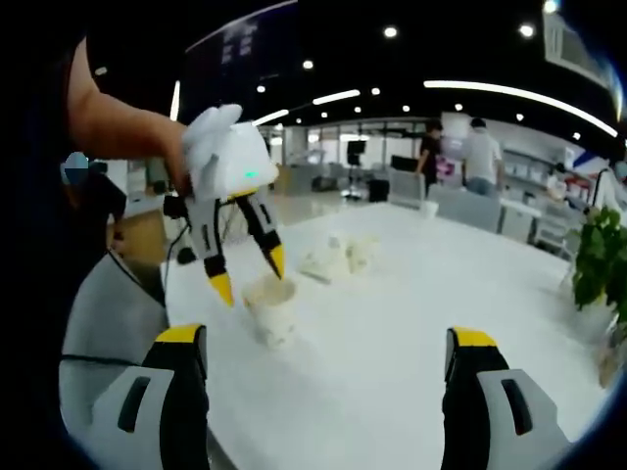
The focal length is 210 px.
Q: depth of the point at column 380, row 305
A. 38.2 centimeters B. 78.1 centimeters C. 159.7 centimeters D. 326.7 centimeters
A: A. 38.2 centimeters
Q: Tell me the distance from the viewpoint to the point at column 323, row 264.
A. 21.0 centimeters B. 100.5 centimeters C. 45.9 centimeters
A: C. 45.9 centimeters
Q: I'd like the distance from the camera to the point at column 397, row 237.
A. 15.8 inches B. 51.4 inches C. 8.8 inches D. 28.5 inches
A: D. 28.5 inches
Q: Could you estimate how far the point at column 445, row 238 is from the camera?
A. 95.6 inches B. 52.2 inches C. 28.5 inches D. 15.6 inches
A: C. 28.5 inches
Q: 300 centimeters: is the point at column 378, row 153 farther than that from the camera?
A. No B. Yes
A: B. Yes
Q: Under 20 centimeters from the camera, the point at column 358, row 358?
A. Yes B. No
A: B. No
